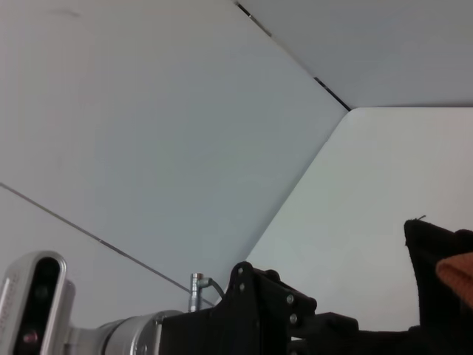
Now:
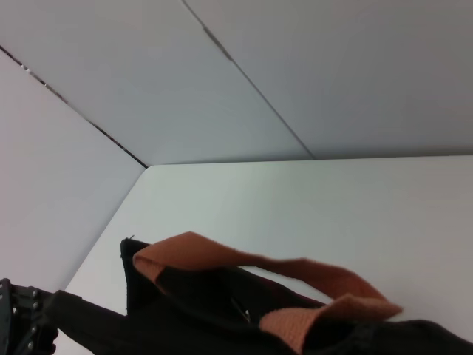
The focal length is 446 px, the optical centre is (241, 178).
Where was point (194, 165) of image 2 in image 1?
[416, 109]
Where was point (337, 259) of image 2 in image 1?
out of view
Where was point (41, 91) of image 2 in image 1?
[246, 23]
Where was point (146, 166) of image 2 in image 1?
[349, 109]
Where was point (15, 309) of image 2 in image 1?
[261, 307]
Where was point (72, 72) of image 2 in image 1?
out of view
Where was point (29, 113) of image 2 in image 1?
[233, 48]
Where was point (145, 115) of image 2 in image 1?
[364, 47]
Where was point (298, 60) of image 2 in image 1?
out of view
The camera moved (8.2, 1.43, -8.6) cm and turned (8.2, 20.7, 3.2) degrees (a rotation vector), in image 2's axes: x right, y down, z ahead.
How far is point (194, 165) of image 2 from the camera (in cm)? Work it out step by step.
Same point in image 1: (416, 109)
Lens distortion: small
With the camera's turn undone = (416, 109) rotated by (-8.2, -20.7, -3.2) degrees = (243, 172)
Shift in x = 243 - 194 = 49 px
Pixels from centre = 243 - 241 = 2 px
Depth = (focal length * move right - pixels from centre * move ahead) / shift = (446 * 8.2 - 2 * (-8.6)) / 49 = (3657.2 - (-17.2)) / 49 = 3674.4 / 49 = 75.0 cm
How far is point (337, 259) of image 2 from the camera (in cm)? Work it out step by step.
Same point in image 1: out of view, so can't triangulate
Depth by eye ~ 44.5 cm
